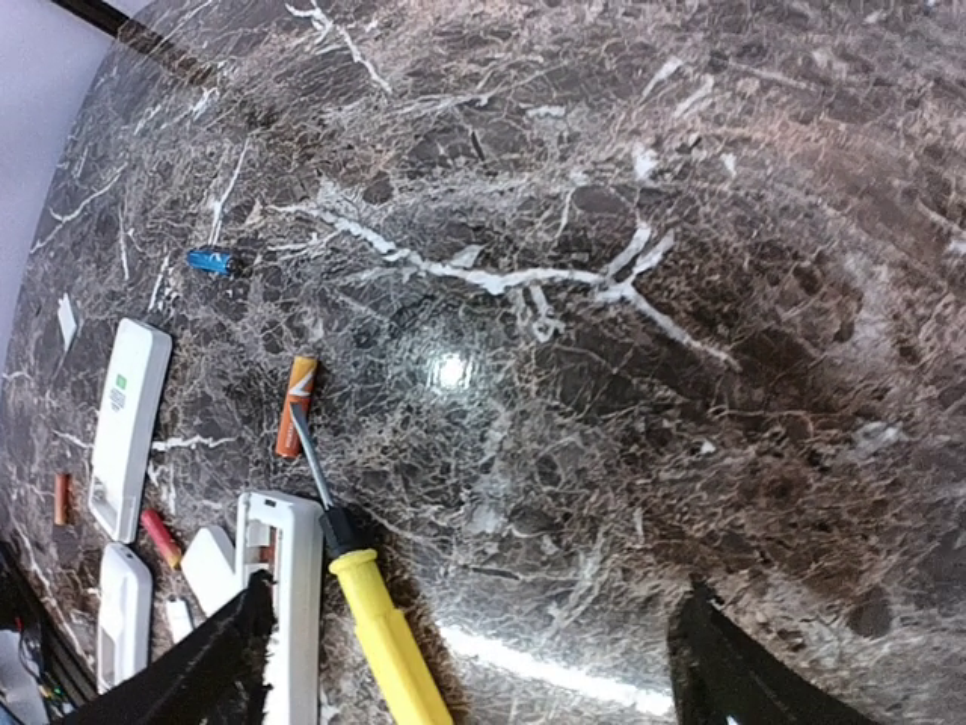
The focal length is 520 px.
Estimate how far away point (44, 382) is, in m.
0.383
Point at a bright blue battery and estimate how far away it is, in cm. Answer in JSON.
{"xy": [219, 263], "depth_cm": 24.9}
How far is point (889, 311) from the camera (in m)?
0.124
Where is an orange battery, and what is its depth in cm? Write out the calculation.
Location: (304, 369)
Edge pixels: (286, 457), (306, 356)
Apparent size = sqrt((306 - 286)**2 + (457 - 356)**2) = 103 px
Actual size ~ 4.3 cm
Distance from the camera = focal length * actual size / apparent size = 520 * 4.3 / 103 = 21.7 cm
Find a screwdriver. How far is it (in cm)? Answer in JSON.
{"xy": [384, 633], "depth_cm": 16.6}
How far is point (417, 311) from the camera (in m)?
0.198
